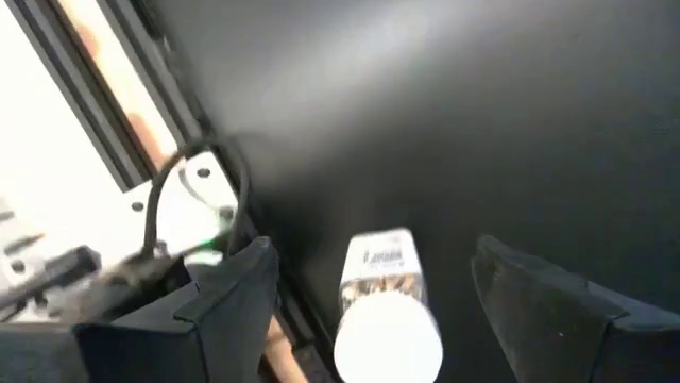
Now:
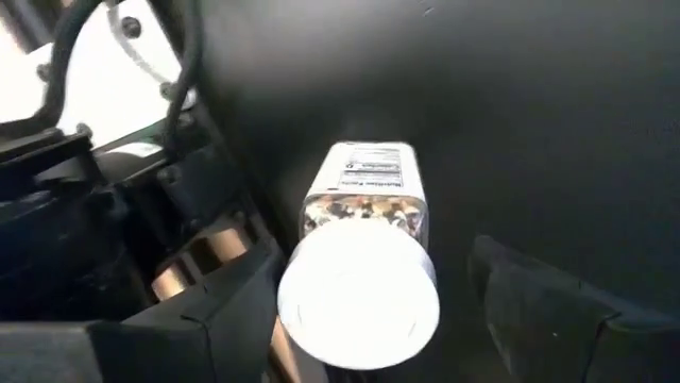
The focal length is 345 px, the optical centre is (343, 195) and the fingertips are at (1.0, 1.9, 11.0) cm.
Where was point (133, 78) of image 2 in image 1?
[192, 206]
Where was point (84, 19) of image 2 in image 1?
[168, 172]
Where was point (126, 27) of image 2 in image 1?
[200, 173]
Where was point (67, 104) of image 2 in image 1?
[157, 234]
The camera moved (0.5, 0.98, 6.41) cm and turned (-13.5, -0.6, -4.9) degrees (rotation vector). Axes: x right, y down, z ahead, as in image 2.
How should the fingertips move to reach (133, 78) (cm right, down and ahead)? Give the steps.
In image 1: (192, 206)
Lens distortion: small
With the camera's turn undone = (192, 206) rotated by (13.5, 0.6, 4.9) degrees = (196, 111)
Disparity in x = 196 - 133 = 63 px
Pixels from centre = 196 - 343 = -147 px
Depth = (focal length * move right - pixels from centre * move ahead) / disparity = (345 * 0.5 - (-147) * 6.41) / 63 = (172.5 - (-942.27)) / 63 = 1114.77 / 63 = 17.7 cm
Right of the camera = (x - centre x) * depth / focal length = (133 - 343) * 17.7 / 345 = -10.8 cm
Down from the camera = (y - centre y) * depth / focal length = (78 - 195) * 17.7 / 345 = -6.0 cm
Offset = (right, down, depth) - fingertips = (-10.8, -6.0, 17.7) - (1.0, 1.9, 11.0) = (-11.8, -7.9, 6.7) cm
Between the fingers? no
